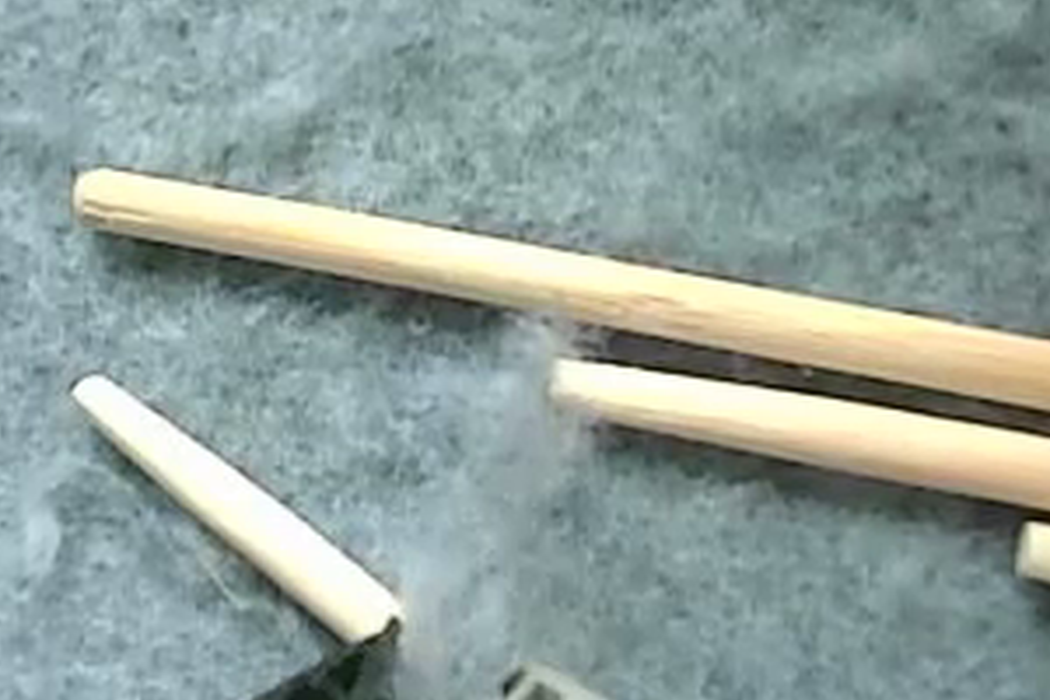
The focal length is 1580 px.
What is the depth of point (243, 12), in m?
0.151
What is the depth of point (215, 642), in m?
0.145
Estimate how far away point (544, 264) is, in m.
0.140
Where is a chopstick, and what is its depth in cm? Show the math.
Position in the image: (232, 502)
Opposite edges: (79, 381), (385, 631)
Size in pixels = sqrt((385 - 79)**2 + (631 - 381)**2) = 395 px
True size ~ 3.8 cm
Depth = focal length * true size / size in pixels = 1580 * 3.8 / 395 = 15.2 cm
